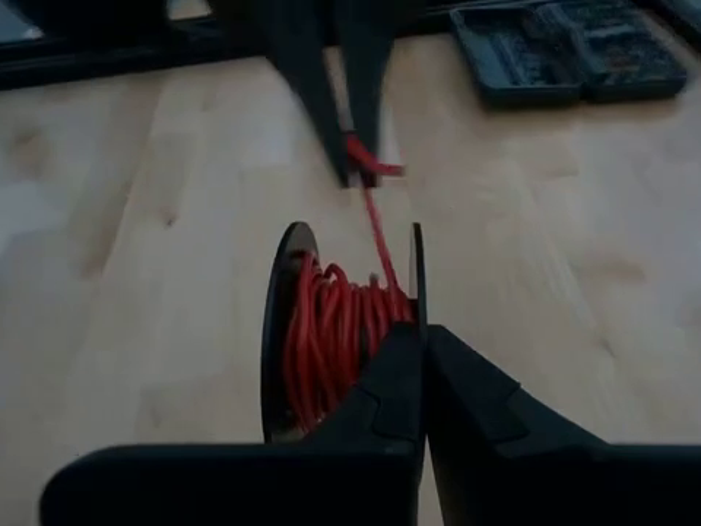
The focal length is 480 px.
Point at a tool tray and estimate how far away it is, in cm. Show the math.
Location: (554, 51)
Endpoints: (465, 56), (663, 47)
Span in the image = √((663 - 465)² + (56 - 47)²) = 198 px
Actual span ≈ 17.6 cm
Distance = focal length × actual span / span in the image = 480 × 17.6 / 198 = 42.7 cm
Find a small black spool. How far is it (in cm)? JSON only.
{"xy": [298, 241], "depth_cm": 12.8}
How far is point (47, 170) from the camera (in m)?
0.396
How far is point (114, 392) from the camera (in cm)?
26.2
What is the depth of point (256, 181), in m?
0.368
